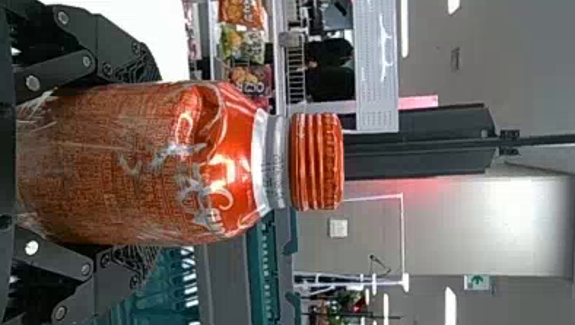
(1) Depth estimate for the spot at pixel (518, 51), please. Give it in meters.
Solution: 2.750 meters or so.
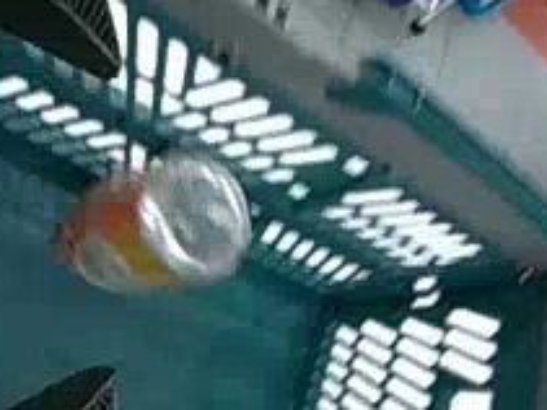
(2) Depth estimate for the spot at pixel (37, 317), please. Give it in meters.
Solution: 0.370 meters or so.
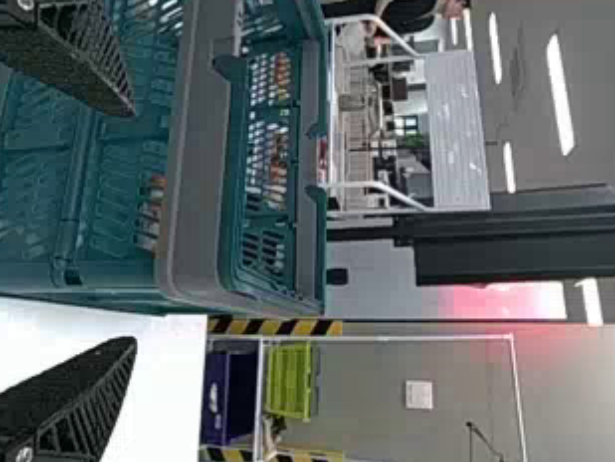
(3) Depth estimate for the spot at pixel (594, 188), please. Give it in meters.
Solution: 1.536 meters or so.
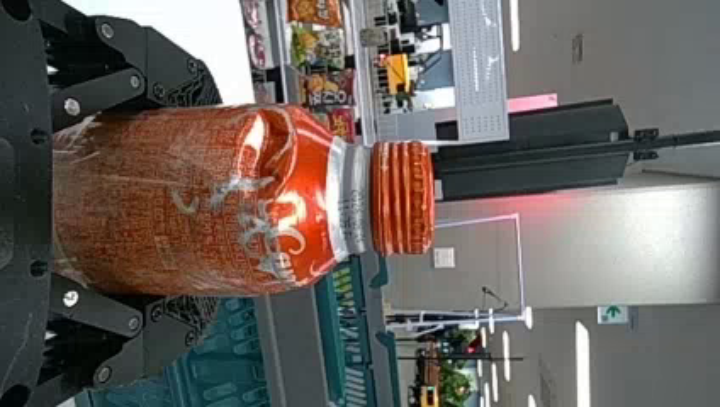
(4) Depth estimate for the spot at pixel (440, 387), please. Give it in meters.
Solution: 7.865 meters or so.
